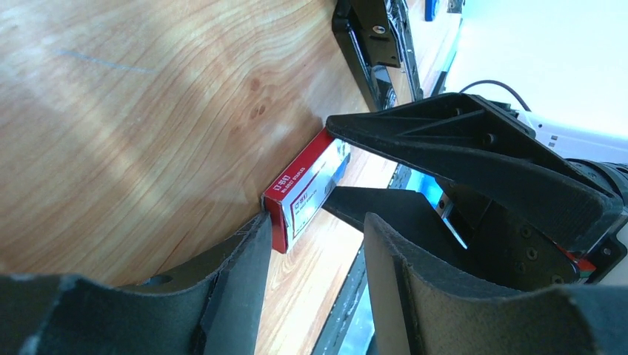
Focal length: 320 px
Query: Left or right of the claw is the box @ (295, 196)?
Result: Left
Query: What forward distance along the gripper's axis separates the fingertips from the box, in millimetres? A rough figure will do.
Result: 9 mm
